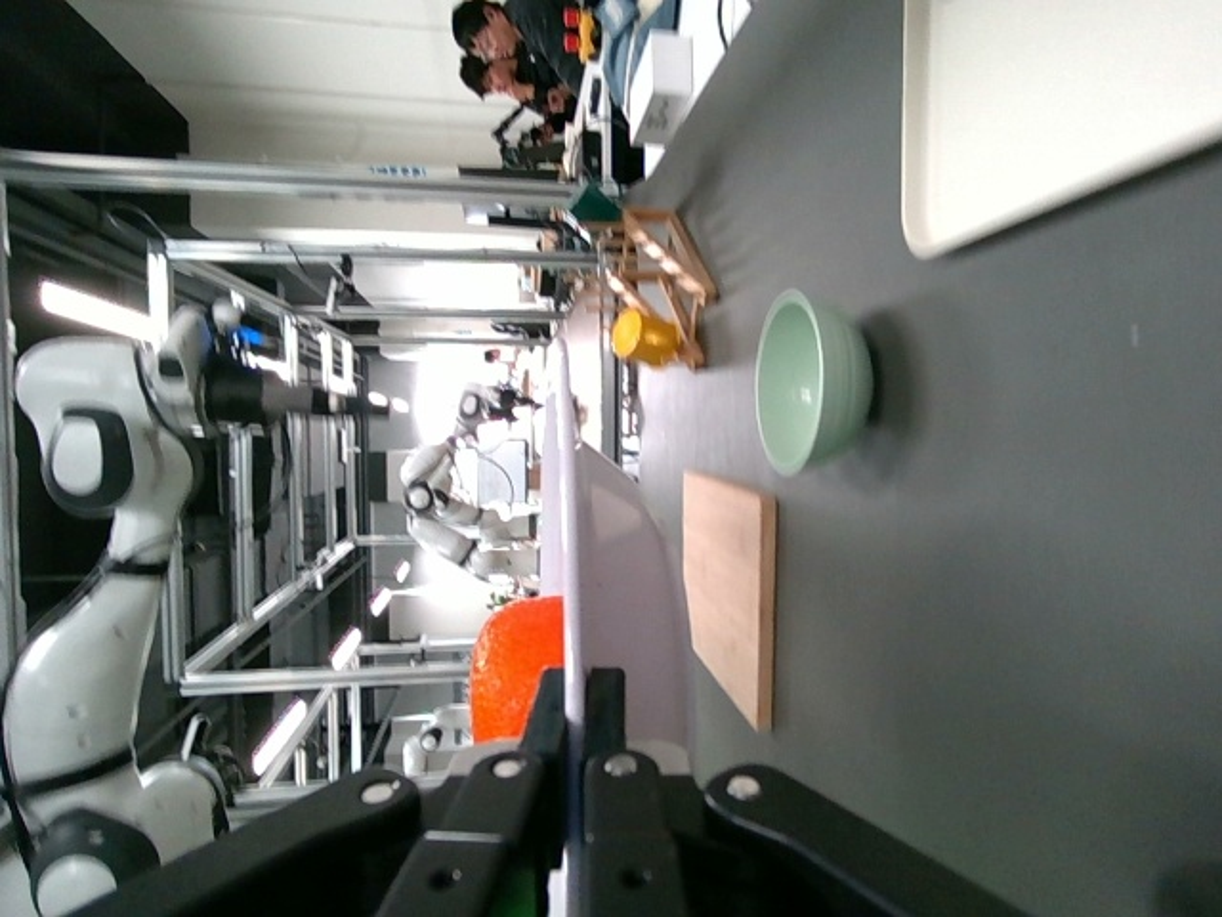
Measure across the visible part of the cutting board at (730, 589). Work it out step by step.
True size ≈ 24.1 cm
Opposite edges: (730, 482), (730, 696)
Apparent size = 696 - 482 = 214 px
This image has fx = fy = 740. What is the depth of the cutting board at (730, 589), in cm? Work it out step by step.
Distance from the camera = focal length × true size / apparent size = 740 × 24.1 / 214 = 83.3 cm
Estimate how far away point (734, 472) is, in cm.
85.8
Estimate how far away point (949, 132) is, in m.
0.44
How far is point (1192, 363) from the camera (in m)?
0.29
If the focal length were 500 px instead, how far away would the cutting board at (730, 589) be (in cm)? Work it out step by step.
Distance from the camera = focal length × true size / apparent size = 500 × 24.1 / 214 = 56.3 cm
